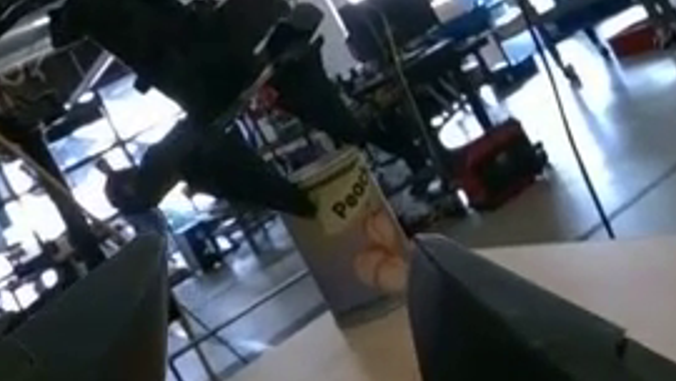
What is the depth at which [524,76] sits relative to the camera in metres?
4.766

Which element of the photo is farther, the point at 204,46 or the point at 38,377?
the point at 204,46

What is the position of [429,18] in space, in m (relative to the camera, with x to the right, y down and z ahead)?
(0.502, -0.975, 4.642)

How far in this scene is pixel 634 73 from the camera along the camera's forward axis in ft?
16.801

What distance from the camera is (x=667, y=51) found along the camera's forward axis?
4.784 m

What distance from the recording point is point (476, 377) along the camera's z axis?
91mm

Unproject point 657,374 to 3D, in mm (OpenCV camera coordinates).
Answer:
(26, 15, 73)

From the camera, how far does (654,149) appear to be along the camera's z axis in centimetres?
399.0

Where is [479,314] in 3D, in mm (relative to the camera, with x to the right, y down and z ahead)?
(14, 13, 89)

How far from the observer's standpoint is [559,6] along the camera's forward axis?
4738mm

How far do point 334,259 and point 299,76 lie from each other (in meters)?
0.123

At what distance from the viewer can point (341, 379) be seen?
0.451 meters

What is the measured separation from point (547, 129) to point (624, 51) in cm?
65.5

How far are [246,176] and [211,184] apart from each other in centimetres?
2.2

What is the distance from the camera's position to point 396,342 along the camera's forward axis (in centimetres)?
46.6

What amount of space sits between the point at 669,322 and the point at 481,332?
28.2cm

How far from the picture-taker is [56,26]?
514mm

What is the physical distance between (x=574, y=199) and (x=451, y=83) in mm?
1034

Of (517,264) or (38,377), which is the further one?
(517,264)
